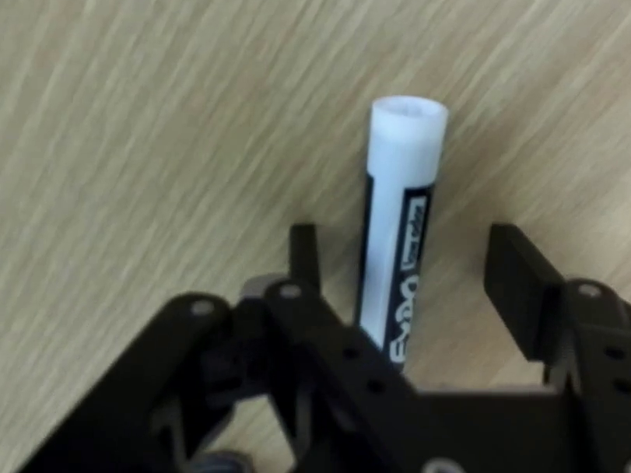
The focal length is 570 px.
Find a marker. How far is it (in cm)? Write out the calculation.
Pixel: (408, 116)
Endpoints: (364, 225), (425, 235)
Apparent size = sqrt((425 - 364)**2 + (235 - 225)**2) = 62 px
Real size ~ 1.6 cm
Depth = focal length * real size / apparent size = 570 * 1.6 / 62 = 14.7 cm
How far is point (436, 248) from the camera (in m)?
0.168
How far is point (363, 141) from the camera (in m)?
0.153
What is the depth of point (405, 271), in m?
0.153
